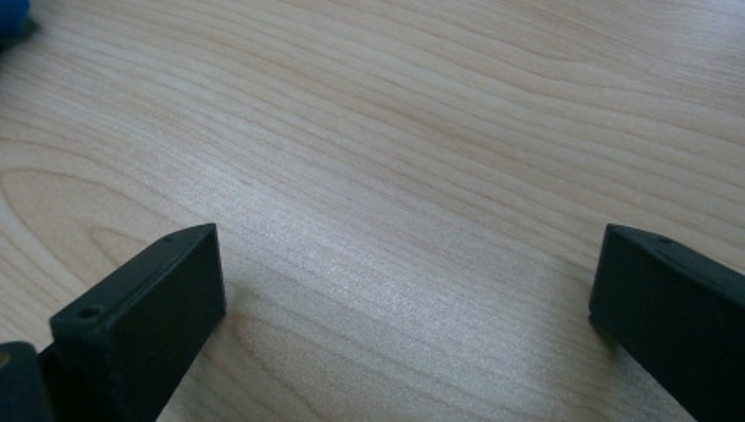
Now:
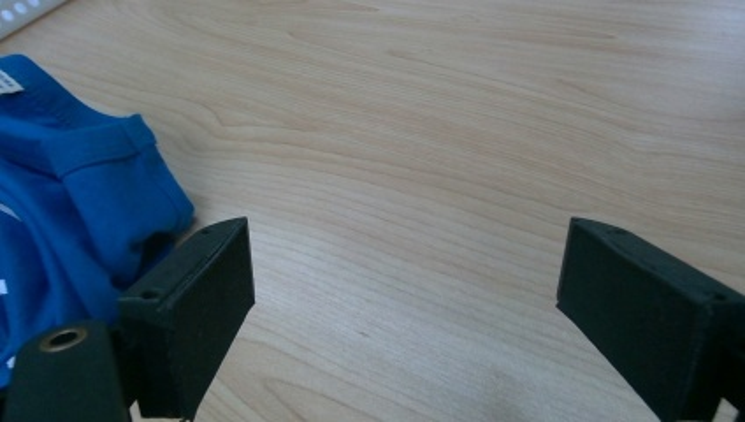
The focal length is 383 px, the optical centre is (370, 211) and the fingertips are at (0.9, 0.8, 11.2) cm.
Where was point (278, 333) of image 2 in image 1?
[124, 171]
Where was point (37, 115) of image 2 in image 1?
out of view
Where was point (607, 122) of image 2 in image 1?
out of view
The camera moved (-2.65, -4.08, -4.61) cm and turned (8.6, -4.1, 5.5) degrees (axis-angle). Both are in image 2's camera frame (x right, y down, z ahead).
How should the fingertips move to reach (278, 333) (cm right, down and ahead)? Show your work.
Same point in image 1: (124, 171)
Lens distortion: small
Without the rotation = (124, 171) rotated by (-8.6, 4.1, -5.5) degrees = (161, 251)
Disparity in x = 161 - 278 = -117 px
Pixels from centre = 161 - 370 = -209 px
Depth = (focal length * move right - pixels from centre * move ahead) / disparity = (383 * (-2.65) - (-209) * (-4.61)) / (-117) = (-1014.95 - 963.49) / (-117) = -1978.44 / (-117) = 16.9 cm
Right of the camera = (x - centre x) * depth / focal length = (278 - 370) * 16.9 / 383 = -4.1 cm
Down from the camera = (y - centre y) * depth / focal length = (333 - 211) * 16.9 / 383 = 5.4 cm
Offset = (right, down, depth) - fingertips = (-4.1, 5.4, 16.9) - (0.9, 0.8, 11.2) = (-5.0, 4.6, 5.7) cm
If I closed now, would that point be between the fingertips? no
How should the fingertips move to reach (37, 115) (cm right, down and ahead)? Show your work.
Same point in image 1: out of view, so can't triangulate
Depth ≈ 17.9 cm
Right of the camera ≈ -15.8 cm
Down from the camera ≈ -4.6 cm
Offset = (right, down, depth) - fingertips = (-15.8, -4.6, 17.9) - (0.9, 0.8, 11.2) = (-16.7, -5.4, 6.7) cm
If I closed now, would that point be between the fingertips? no
